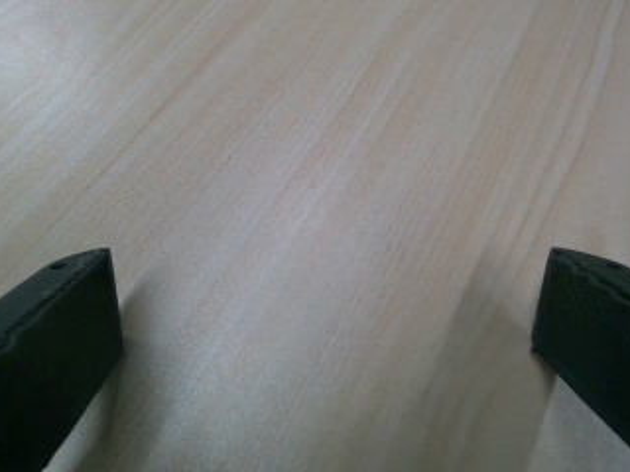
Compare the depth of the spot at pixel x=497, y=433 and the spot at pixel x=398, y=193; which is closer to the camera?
spot at pixel x=497, y=433
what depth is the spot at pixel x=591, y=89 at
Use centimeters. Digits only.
14.0
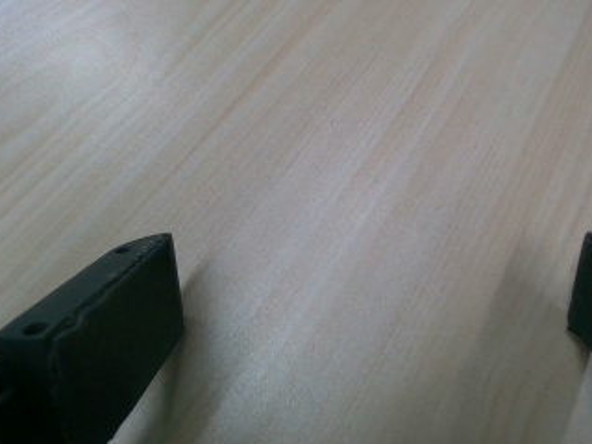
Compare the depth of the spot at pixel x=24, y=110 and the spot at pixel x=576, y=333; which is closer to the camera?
spot at pixel x=576, y=333
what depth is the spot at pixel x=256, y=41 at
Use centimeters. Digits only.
14.3
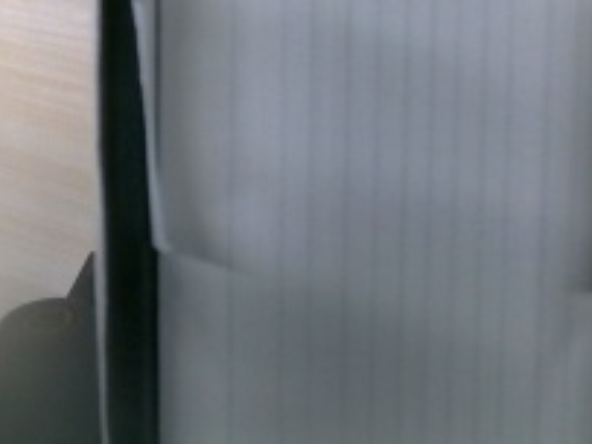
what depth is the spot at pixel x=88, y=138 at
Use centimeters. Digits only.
27.6
